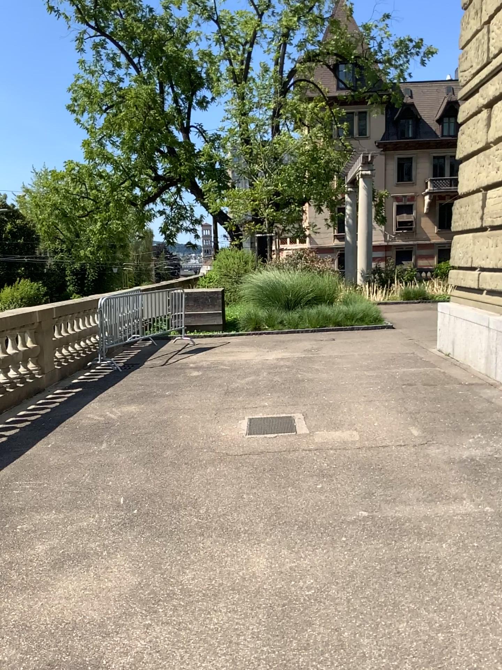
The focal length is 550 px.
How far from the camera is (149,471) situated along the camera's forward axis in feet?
13.9

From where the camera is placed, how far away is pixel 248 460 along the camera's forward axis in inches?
169

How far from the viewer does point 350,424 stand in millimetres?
4949

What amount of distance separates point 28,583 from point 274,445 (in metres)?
2.32

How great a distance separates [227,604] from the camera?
2.48 metres

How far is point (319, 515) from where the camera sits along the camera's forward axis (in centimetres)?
328

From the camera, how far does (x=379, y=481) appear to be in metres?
3.71

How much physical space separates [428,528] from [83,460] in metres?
2.73

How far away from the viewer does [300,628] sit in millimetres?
2273

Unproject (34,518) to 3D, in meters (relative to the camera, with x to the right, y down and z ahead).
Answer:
(-1.33, 1.18, 3.42)

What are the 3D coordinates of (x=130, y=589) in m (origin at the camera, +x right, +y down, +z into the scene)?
(-0.57, 1.25, 2.65)

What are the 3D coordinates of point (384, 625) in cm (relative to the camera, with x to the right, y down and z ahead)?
(55, 122, 226)

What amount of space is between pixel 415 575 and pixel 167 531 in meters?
1.39

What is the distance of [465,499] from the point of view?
3330 mm

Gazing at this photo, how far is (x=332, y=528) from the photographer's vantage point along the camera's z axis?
10.2ft
